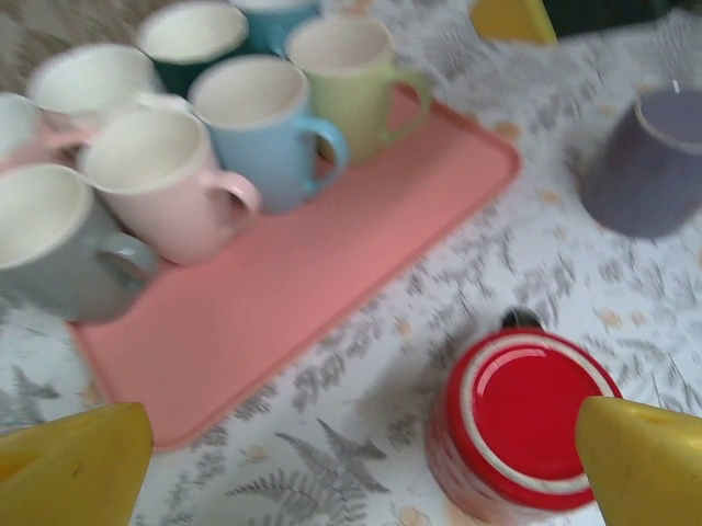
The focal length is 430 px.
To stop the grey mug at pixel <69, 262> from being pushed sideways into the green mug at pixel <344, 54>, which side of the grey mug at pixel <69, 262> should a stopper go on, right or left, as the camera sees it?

right

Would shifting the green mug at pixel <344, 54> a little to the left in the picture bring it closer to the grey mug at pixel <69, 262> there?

yes

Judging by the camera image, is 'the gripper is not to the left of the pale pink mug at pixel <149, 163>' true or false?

true

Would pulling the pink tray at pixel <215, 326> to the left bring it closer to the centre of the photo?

no

